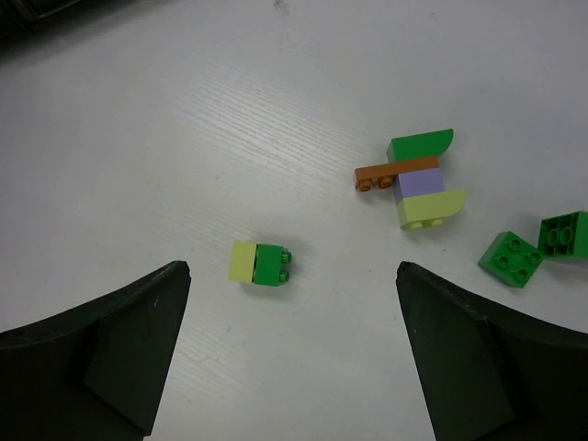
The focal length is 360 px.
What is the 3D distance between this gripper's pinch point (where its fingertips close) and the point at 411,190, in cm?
16.0

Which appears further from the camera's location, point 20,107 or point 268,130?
point 20,107

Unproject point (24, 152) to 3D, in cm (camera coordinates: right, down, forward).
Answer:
(-26.5, -6.6, 35.6)

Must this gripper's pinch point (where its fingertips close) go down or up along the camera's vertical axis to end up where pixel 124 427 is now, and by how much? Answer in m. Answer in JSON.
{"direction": "down", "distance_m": 0.035}

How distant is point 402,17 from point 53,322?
353 millimetres

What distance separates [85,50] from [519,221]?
0.435 m

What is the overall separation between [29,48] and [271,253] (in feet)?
1.112

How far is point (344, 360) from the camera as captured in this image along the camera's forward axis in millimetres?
293

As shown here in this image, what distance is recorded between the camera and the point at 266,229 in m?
0.315

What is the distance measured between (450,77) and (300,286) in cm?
22.2

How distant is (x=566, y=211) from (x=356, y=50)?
221 mm

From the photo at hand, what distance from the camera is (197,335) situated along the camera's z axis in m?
0.310

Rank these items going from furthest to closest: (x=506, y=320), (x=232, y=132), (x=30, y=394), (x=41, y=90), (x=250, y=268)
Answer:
(x=41, y=90)
(x=232, y=132)
(x=250, y=268)
(x=506, y=320)
(x=30, y=394)

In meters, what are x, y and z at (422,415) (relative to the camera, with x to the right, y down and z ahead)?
(0.102, 0.154, 0.280)

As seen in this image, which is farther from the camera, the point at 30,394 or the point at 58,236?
the point at 58,236

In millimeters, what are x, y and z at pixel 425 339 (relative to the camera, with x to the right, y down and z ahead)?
(43, 39, 116)

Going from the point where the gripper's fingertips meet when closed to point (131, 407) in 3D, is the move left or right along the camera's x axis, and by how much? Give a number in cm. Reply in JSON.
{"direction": "left", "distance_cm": 4.5}

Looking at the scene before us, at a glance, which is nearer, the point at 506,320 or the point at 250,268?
the point at 506,320

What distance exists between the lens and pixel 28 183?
0.350m

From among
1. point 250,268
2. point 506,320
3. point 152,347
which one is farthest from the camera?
point 250,268

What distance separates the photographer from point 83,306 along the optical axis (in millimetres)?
98

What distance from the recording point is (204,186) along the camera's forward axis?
32.7 centimetres

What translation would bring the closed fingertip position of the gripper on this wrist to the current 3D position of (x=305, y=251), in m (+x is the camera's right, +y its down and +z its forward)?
(0.012, 0.007, 0.159)

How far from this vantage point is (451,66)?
0.313 m

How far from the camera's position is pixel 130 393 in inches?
3.90

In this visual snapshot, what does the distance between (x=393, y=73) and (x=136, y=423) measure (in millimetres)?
317

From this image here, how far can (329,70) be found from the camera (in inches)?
12.86
